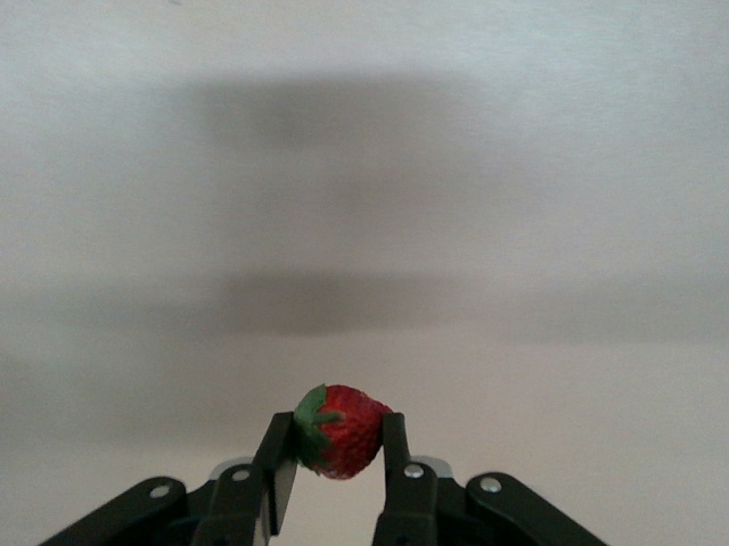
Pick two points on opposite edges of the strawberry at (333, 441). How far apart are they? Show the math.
Real span ≈ 3.0 cm
Opposite edges: (324, 475), (349, 387)
Span in pixels = √((349 − 324)² + (475 − 387)²) = 91 px
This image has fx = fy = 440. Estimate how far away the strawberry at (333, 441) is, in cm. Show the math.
Distance = focal length × real span ÷ span in pixels = 440 × 3.0 ÷ 91 = 14.5 cm
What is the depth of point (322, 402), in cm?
15.0
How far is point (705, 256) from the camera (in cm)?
22.4
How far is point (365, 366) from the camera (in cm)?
27.7
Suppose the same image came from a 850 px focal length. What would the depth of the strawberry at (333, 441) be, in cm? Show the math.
Distance = focal length × real span ÷ span in pixels = 850 × 3.0 ÷ 91 = 28.0 cm
